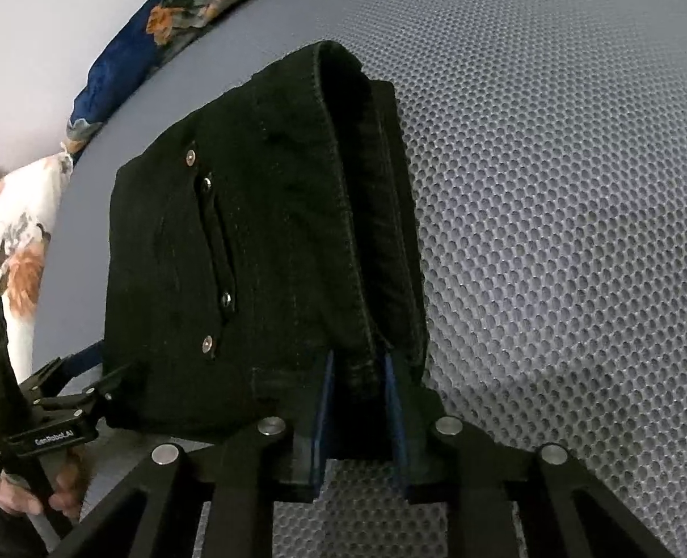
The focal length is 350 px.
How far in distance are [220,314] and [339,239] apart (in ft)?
0.260

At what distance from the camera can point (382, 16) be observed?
232mm

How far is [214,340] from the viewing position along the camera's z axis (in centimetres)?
16.9

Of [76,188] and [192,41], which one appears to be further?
[76,188]

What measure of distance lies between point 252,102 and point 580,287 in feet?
0.563

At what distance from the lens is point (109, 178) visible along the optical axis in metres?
0.416

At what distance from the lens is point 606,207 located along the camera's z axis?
4.83 inches

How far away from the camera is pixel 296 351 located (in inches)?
5.29

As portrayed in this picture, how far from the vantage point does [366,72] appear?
21.6 centimetres

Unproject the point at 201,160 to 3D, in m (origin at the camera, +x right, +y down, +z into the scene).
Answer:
(-0.081, -0.067, 0.179)

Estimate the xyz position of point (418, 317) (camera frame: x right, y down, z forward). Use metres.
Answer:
(0.031, 0.016, 0.140)

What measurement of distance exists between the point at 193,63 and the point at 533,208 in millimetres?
478

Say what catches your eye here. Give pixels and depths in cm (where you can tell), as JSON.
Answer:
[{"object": "pants", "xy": [258, 247], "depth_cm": 15.3}, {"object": "white floral pillow", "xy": [3, 264]}]

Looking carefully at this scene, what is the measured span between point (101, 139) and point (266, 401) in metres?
0.675

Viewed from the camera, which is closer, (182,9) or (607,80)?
(607,80)

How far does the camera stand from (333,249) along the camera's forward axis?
129mm

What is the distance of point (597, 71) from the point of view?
5.35 inches

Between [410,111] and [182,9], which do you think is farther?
[182,9]
